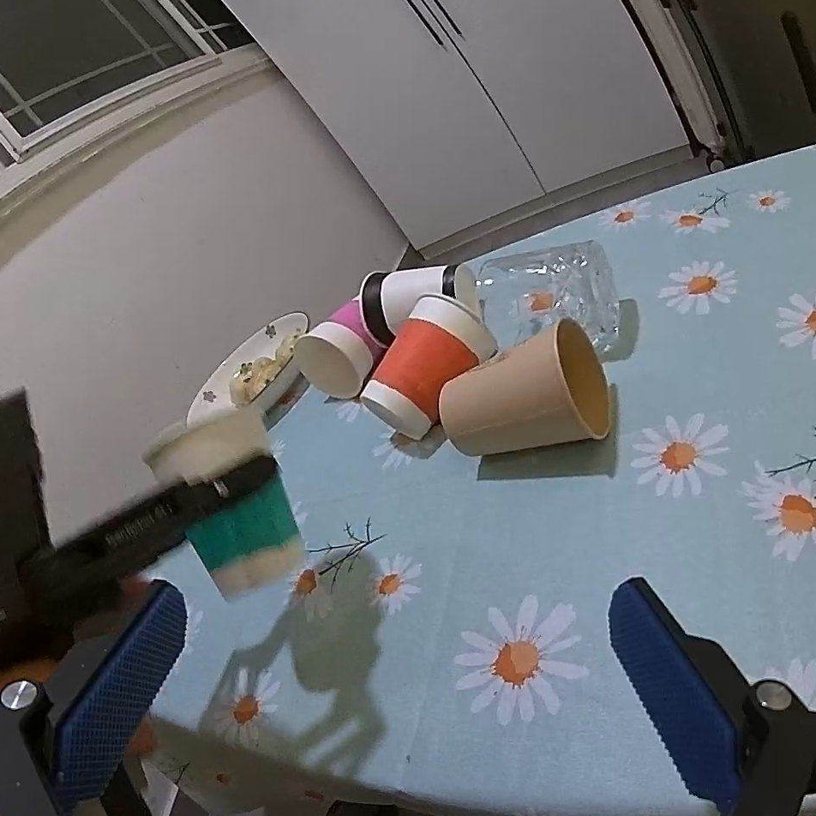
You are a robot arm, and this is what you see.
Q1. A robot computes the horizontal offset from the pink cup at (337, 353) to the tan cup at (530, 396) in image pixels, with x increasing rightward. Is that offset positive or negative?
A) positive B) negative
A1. A)

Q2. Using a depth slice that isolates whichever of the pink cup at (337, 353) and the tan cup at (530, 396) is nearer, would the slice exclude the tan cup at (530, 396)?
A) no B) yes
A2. A)

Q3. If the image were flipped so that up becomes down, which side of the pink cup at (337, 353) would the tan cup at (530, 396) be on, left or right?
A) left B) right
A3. B)

